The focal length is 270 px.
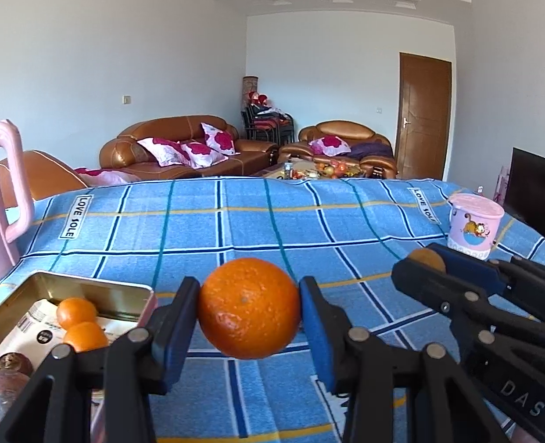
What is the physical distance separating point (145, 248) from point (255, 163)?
277.0 centimetres

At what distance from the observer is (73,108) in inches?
67.70

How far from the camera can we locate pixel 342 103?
3846 mm

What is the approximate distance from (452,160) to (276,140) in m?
2.84

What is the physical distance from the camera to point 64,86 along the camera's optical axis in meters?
1.55

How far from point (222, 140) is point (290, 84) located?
1.87 metres

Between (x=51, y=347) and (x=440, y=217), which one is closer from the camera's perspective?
(x=51, y=347)

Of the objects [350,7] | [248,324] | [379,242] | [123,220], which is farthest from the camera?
[350,7]

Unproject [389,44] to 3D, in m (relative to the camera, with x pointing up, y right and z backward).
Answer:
(2.732, 1.898, -3.241)

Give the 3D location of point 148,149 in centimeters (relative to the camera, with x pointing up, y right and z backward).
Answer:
(63.3, -108.3, -213.2)

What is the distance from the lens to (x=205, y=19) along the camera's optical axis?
115.28 inches

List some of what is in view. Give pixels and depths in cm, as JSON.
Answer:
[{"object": "large orange", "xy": [249, 307], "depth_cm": 10.1}, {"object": "table", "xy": [300, 223], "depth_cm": 39.8}, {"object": "open metal tin", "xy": [90, 282], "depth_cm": 19.5}, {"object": "pink cartoon cup", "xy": [475, 227], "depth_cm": 32.6}]

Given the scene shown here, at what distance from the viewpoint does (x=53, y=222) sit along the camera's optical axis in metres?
0.33

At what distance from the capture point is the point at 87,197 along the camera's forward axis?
37.0 cm

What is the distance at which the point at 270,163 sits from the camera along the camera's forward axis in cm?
339.7

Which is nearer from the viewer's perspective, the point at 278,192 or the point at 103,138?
the point at 278,192

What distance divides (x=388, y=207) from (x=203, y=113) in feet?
11.46

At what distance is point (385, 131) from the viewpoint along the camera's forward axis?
148.57 inches
